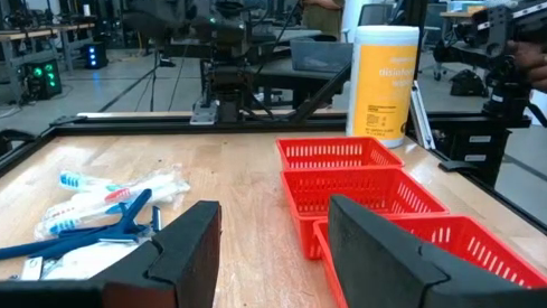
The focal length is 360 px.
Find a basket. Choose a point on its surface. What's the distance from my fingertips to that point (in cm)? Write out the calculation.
Where the fingertips would meet: at (272, 207), depth ≈ 11.0 cm
Basket: at (311, 152), depth ≈ 55.1 cm
Forward = object depth − fingertip depth = 55.1 − 11.0 = 44.1 cm
Right of the fingertips ≈ 10.0 cm
Down from the fingertips ≈ -0.5 cm
Straight-line distance = √(forward² + right² + down²) = √(44.1² + 10.0² + (-0.5)²) = 45.2 cm
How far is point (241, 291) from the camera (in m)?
0.331
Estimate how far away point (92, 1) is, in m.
4.671
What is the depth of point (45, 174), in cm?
57.0
